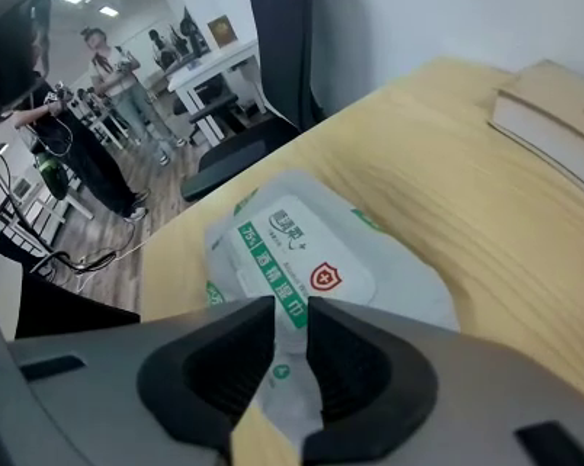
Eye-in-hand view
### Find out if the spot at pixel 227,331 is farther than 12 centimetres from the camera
no

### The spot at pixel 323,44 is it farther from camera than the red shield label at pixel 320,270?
yes

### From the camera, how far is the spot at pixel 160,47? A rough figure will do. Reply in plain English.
The camera sees the spot at pixel 160,47 at a depth of 281 centimetres.

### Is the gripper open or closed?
Nearly closed, with a small gap

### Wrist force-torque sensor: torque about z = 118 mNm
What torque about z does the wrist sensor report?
118 mNm

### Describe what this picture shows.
A gripper is held above a white and green packet of wipes on a light wooden table, with a book at the right and people standing in the room behind.

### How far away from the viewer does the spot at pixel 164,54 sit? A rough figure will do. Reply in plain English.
As far as I can tell, the spot at pixel 164,54 is 271 centimetres from the camera.

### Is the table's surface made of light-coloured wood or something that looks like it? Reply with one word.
Yes

